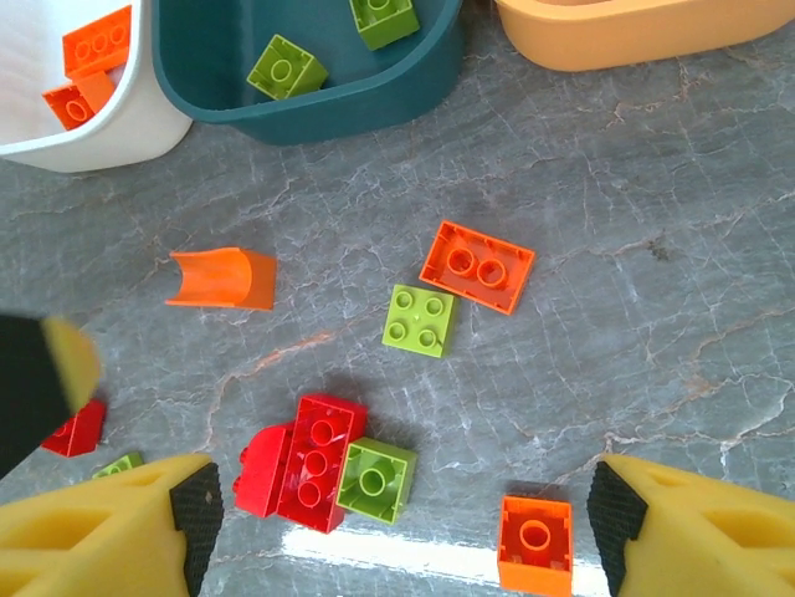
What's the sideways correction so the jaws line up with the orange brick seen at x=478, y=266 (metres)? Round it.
Right 0.04 m.

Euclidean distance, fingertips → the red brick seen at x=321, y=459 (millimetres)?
172 mm.

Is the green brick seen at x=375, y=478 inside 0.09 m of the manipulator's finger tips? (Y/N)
N.

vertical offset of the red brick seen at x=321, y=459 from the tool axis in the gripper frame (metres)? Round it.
Down 0.11 m.

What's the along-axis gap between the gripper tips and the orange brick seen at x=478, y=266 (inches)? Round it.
6 in.

